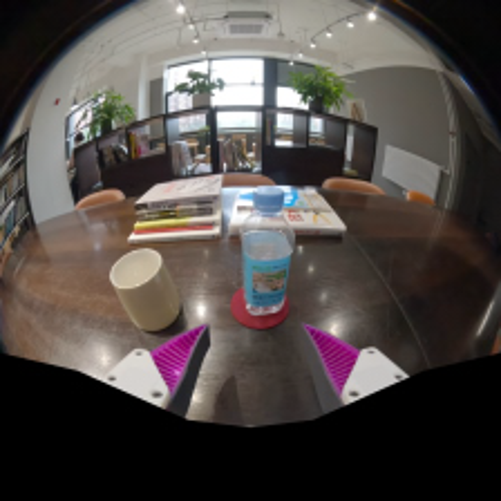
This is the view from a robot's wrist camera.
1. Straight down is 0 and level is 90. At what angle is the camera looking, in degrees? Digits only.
54
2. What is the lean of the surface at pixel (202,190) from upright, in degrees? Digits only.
88
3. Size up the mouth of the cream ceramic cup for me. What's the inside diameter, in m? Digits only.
0.077
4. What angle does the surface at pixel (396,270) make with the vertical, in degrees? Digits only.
90
